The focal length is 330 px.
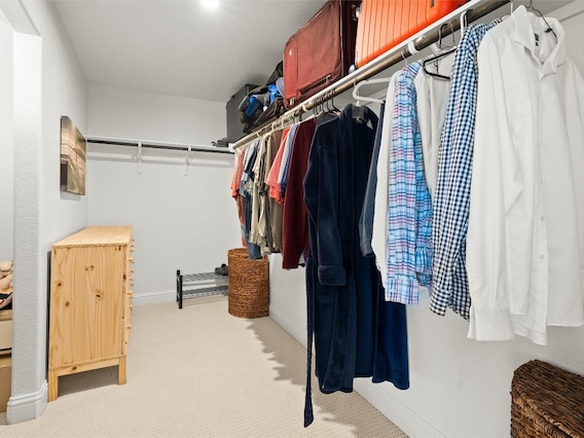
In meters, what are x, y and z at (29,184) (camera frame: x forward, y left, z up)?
(1.79, 1.39, 0.18)

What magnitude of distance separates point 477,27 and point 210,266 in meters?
3.70

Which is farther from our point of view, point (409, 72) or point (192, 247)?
point (192, 247)

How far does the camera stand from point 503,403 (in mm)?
1208

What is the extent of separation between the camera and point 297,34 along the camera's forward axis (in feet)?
6.65

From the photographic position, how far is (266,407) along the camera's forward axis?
6.12ft

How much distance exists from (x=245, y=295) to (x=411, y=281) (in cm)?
250

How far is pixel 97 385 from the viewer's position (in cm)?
212

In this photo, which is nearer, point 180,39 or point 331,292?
point 331,292

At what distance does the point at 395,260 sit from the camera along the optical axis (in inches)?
39.8

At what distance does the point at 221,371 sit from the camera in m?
2.26

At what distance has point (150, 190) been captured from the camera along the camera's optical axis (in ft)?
12.4

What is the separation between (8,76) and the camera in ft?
7.65

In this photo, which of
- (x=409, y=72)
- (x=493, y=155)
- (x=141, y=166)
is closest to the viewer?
(x=493, y=155)

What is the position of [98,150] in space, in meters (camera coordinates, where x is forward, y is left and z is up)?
(3.53, 2.03, 0.72)

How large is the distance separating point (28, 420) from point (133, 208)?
2281 millimetres

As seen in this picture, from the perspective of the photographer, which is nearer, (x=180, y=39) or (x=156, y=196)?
(x=180, y=39)

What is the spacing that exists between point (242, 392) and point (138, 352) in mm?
1022

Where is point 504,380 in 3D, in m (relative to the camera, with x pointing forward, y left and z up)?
(1.21, -0.78, -0.60)

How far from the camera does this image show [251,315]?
3.29 metres

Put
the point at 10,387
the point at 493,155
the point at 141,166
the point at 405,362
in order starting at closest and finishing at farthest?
the point at 493,155, the point at 405,362, the point at 10,387, the point at 141,166

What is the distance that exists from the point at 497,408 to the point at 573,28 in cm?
133

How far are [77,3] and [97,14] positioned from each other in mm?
126
